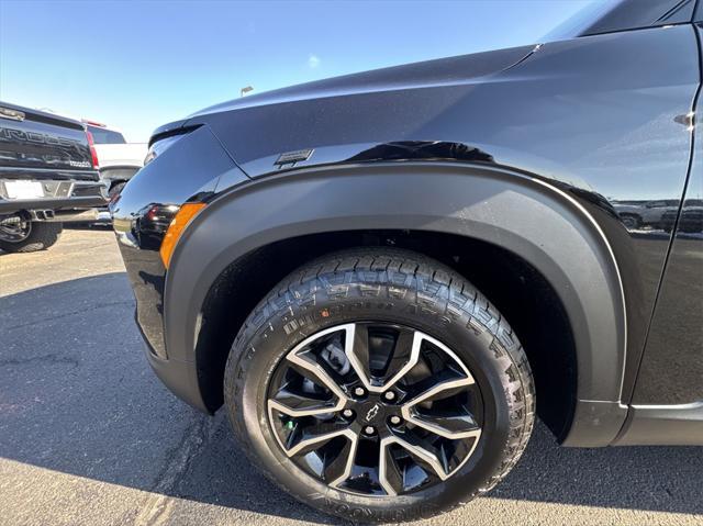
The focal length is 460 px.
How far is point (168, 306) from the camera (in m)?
1.01
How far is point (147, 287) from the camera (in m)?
1.04
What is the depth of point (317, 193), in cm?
88.6
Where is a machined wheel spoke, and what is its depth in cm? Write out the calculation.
Position in the image: (447, 424)
Edges: (406, 417), (480, 429)
Span in pixels = √((480 - 406)² + (429 - 417)²) = 75 px
Real span ≈ 15.7 cm
Distance = focal length · real span / span in pixels = 460 · 15.7 / 75 = 96.3 cm
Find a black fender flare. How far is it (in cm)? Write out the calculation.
Position in the image: (427, 209)
Edges: (207, 209), (622, 288)
Span in pixels = √((622 - 207)² + (288 - 209)²) = 422 px
Real span ≈ 80.6 cm
Distance = focal length · real span / span in pixels = 460 · 80.6 / 422 = 87.9 cm
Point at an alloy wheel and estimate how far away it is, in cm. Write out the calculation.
Position in the image: (375, 410)
Edges: (267, 394), (480, 423)
Span in pixels = √((480 - 267)² + (423 - 394)²) = 215 px
Real span ≈ 46.2 cm
Distance = focal length · real span / span in pixels = 460 · 46.2 / 215 = 98.8 cm
